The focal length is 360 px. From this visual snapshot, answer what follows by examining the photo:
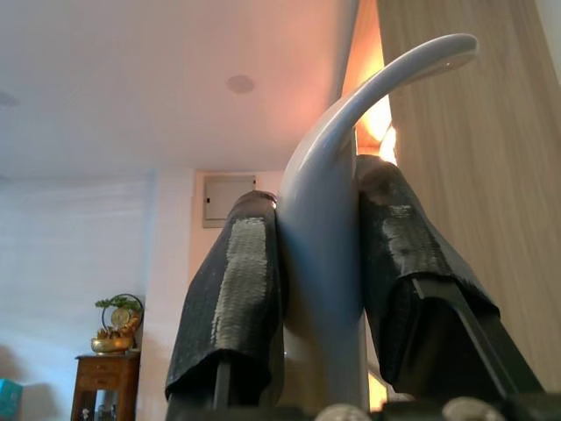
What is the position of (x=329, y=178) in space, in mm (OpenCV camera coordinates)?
(10, -6, 74)

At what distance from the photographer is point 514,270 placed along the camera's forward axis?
2.612 ft

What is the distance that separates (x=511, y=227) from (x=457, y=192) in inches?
5.69

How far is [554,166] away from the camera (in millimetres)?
843

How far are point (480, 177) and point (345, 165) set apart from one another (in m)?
0.904

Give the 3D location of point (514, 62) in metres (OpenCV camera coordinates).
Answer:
(0.620, -0.378, 0.927)

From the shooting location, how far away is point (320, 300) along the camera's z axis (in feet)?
0.251

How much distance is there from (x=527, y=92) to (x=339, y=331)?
107.7 cm

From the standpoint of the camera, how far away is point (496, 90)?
908 millimetres

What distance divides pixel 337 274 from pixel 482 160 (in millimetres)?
927

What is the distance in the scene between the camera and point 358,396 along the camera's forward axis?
0.085m

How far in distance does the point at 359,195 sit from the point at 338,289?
0.021 metres

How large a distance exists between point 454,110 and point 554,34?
333 millimetres

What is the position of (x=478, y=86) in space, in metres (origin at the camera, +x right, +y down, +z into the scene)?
(0.517, -0.312, 0.915)

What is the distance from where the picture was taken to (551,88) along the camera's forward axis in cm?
89.6

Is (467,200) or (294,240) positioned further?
(467,200)

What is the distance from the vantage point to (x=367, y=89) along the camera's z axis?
2.98 inches

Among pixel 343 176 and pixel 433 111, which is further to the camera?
pixel 433 111

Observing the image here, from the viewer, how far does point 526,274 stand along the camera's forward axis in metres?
0.792

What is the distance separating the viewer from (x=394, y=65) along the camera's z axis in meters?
0.076

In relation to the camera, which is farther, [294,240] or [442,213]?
[442,213]
